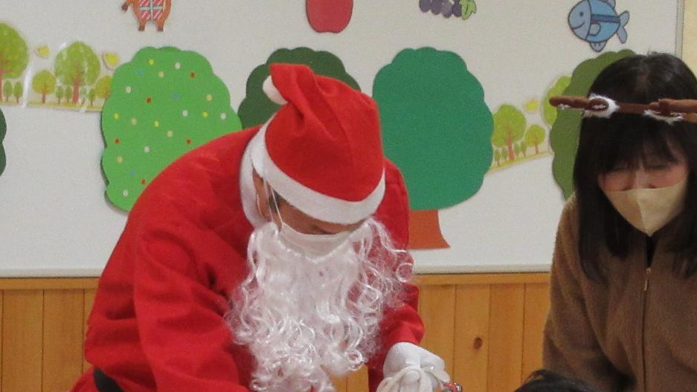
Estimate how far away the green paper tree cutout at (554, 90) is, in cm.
1000.8
